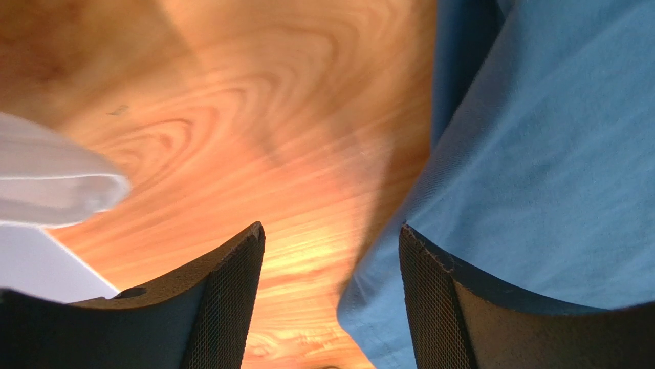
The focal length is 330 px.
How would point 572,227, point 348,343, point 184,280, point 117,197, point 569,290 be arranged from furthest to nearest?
point 348,343, point 569,290, point 572,227, point 117,197, point 184,280

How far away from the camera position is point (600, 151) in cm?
15.3

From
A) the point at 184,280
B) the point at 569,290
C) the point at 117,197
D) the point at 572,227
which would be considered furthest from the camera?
the point at 569,290

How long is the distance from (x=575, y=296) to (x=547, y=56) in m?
0.161

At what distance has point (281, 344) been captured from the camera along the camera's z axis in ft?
0.949

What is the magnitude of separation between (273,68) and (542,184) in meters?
0.144

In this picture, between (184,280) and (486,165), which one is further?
(486,165)

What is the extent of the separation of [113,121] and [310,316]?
0.188 meters

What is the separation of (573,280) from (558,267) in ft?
0.054

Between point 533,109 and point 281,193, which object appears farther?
point 281,193

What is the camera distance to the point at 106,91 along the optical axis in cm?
16.5

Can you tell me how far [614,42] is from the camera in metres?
0.127

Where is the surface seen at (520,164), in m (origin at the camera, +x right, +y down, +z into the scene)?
(0.092, -0.011, 0.162)

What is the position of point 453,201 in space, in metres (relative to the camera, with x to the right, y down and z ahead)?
(0.064, 0.007, 0.177)

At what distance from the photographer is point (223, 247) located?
0.108m

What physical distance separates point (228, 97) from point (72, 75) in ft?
0.261

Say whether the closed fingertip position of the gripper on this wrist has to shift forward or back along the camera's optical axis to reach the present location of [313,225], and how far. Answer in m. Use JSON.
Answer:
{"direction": "forward", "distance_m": 0.053}

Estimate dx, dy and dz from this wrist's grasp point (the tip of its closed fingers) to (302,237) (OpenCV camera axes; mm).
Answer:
(-18, 12, 60)

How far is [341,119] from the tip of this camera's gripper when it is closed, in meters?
0.053

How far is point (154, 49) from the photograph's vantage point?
0.150 m

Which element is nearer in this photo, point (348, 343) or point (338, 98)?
point (338, 98)

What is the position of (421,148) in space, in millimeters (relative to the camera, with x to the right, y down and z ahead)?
(44, -19, 163)

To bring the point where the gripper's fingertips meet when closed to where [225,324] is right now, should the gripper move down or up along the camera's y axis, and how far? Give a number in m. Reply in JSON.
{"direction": "down", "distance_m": 0.020}

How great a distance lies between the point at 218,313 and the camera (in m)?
0.089

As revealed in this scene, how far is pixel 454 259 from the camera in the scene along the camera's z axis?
100mm

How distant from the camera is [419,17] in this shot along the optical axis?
13.0 centimetres

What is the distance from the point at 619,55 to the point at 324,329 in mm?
247
